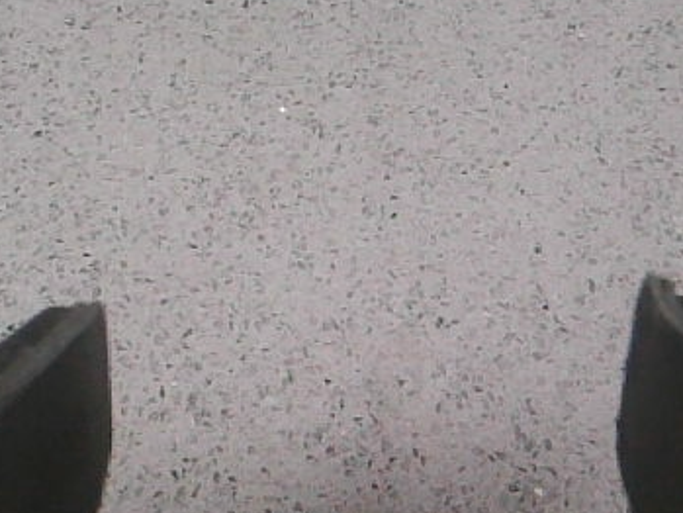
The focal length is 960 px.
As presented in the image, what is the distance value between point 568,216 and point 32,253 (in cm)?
17.4

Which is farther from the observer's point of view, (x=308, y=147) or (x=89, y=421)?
(x=308, y=147)

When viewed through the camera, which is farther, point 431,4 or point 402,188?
point 431,4

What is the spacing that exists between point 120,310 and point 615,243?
15.8cm

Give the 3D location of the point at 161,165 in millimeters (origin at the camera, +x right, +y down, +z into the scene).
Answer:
(-61, -31, 326)

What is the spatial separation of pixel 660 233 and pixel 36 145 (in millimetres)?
211

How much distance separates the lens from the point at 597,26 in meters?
0.348

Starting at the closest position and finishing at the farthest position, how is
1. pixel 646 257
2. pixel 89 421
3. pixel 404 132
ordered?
pixel 89 421 < pixel 646 257 < pixel 404 132

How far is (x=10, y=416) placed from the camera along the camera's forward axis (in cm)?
9.0

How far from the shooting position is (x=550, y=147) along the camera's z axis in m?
0.326

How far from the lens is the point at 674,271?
0.306m

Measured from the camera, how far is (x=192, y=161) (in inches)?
12.85

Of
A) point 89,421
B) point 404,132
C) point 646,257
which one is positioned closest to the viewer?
point 89,421

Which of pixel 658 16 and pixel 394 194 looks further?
pixel 658 16

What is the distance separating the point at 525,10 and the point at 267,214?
5.00 inches

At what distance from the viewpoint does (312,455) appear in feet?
0.933

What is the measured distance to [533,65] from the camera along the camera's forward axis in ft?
1.118

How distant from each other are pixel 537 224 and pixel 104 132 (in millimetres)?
151

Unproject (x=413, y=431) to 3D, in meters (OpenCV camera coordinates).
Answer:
(0.021, 0.050, 0.287)

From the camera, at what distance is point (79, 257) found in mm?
312

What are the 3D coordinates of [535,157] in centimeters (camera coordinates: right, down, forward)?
(6.6, -3.4, 32.5)

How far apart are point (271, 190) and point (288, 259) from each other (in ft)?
0.085

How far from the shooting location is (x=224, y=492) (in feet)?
0.921
